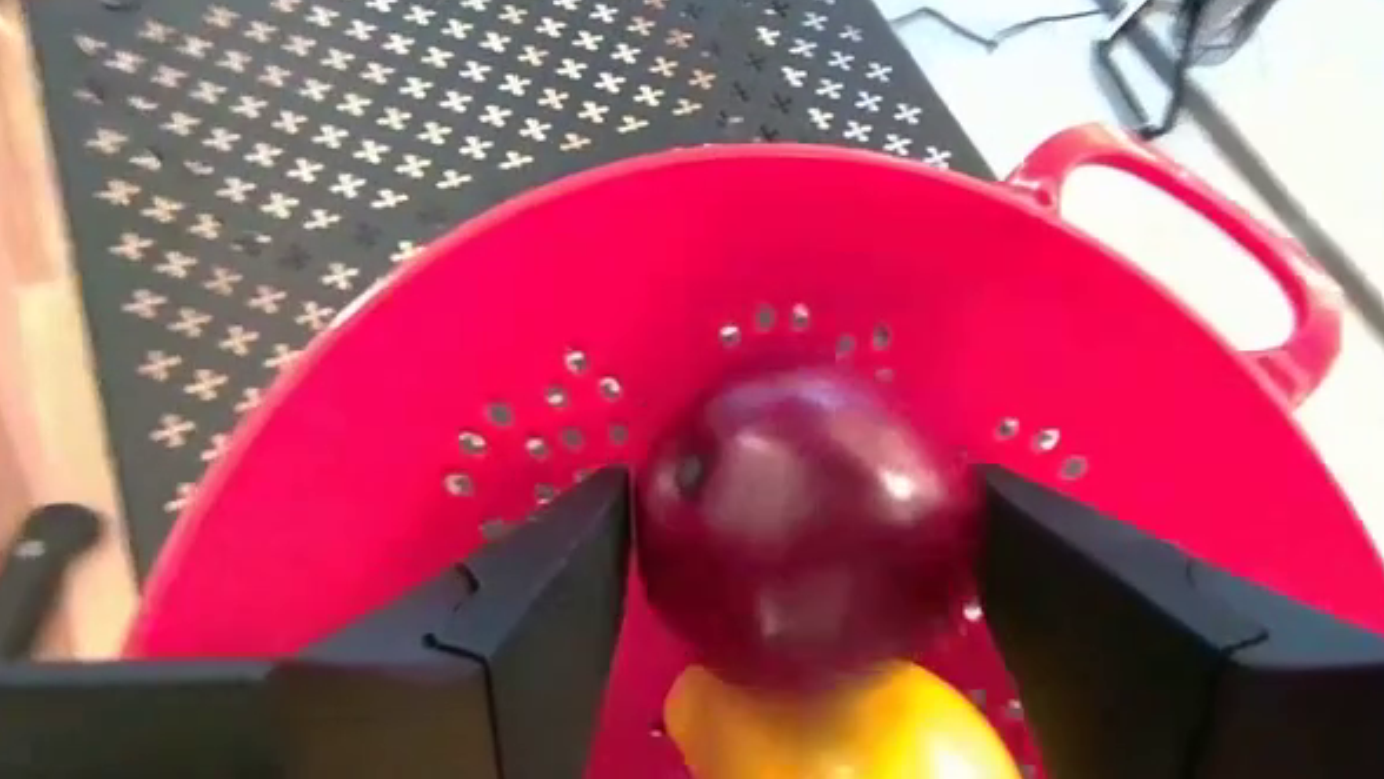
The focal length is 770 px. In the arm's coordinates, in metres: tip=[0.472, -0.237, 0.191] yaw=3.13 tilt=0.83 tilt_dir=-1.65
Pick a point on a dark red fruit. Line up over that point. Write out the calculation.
Dark red fruit: at (810, 528)
Spot straight below the gripper: (813, 493)
Error right in the image ≈ -0.003 m
Error up in the image ≈ -0.008 m
Image right, in the arm's axes = (cos(yaw), sin(yaw)) = (cos(3.13), sin(3.13)) = (-1.000, 0.012)
Image up, in the arm's axes = (-sin(yaw), cos(yaw)) = (-0.012, -1.000)
Move = error right · image right + error up · image up = -0.003 · (-1.000, 0.012) + (-0.008) · (-0.012, -1.000) = (0.003, 0.008) m
Target = tip + move = (0.472, -0.237) + (0.003, 0.008) = (0.475, -0.229) m
Distance to move = √(0.003² + 0.008²) = 0.009 m
Already lined up (within 0.02 m)? 0.009 < 0.02, so yes
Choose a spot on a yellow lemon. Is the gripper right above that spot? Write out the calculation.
Yellow lemon: at (829, 733)
Spot straight below the gripper: (813, 493)
Error right in the image ≈ 0.003 m
Error up in the image ≈ -0.031 m
Image right, in the arm's axes = (cos(yaw), sin(yaw)) = (cos(3.13), sin(3.13)) = (-1.000, 0.012)
Image up, in the arm's axes = (-sin(yaw), cos(yaw)) = (-0.012, -1.000)
Move = error right · image right + error up · image up = 0.003 · (-1.000, 0.012) + (-0.031) · (-0.012, -1.000) = (-0.003, 0.031) m
Target = tip + move = (0.472, -0.237) + (-0.003, 0.031) = (0.469, -0.206) m
Distance to move = √((-0.003)² + 0.031²) = 0.031 m
Lined up (within 0.02 m)? 0.031 ≥ 0.02, so no
